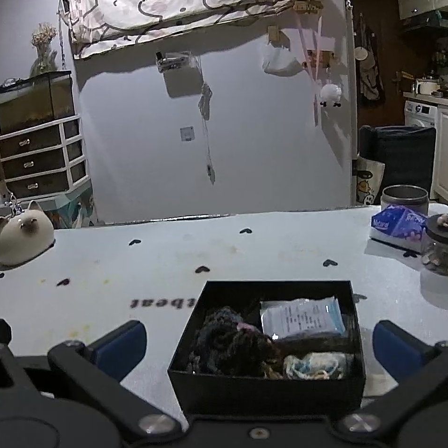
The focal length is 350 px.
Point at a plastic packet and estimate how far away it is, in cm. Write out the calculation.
Position in the image: (300, 318)
Edge pixels: (261, 322), (341, 315)
Apparent size = √((341 − 261)² + (322 − 315)²) = 80 px
Actual size ≈ 9.6 cm
Depth = focal length × actual size ÷ apparent size = 350 × 9.6 ÷ 80 = 42.0 cm
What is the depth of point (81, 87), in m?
1.238
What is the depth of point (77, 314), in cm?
52.4
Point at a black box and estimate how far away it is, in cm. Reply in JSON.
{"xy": [203, 395], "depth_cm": 32.9}
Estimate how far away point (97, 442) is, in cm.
4.4
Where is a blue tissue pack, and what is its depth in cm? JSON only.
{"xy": [400, 227], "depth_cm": 63.3}
